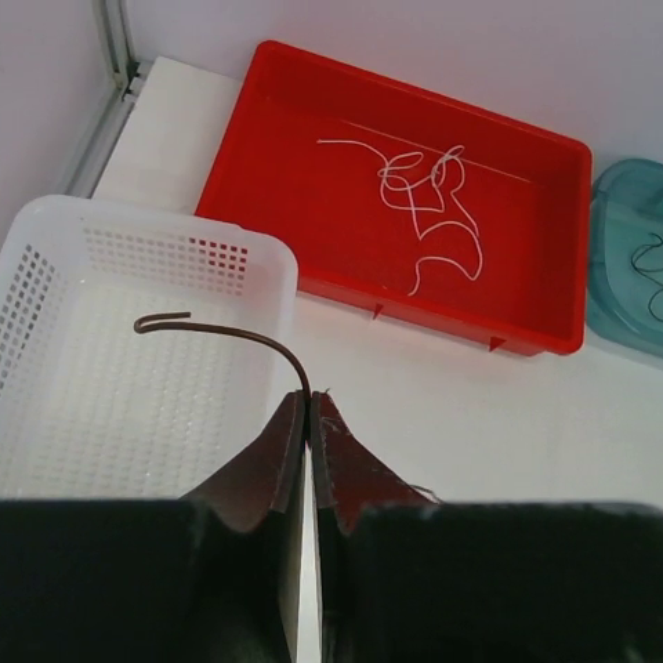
The z-distance from the camera to the red tray at (293, 187) is 66.3 cm.
A ruler laid along the red tray at (293, 187) would read about 43.5 cm.
